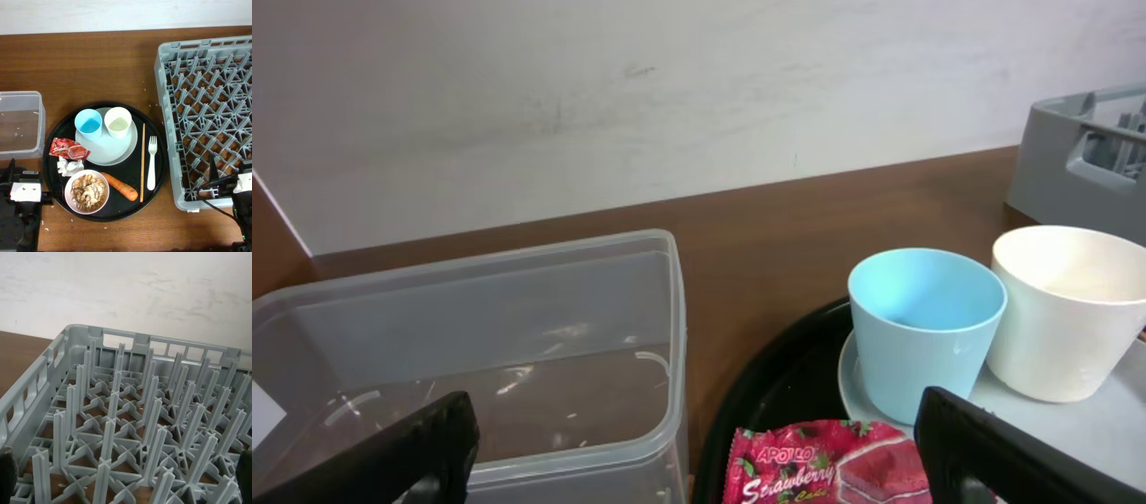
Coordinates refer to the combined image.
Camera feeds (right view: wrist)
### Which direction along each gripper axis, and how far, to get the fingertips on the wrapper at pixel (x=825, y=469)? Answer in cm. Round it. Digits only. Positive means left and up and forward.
-7, -13, 9

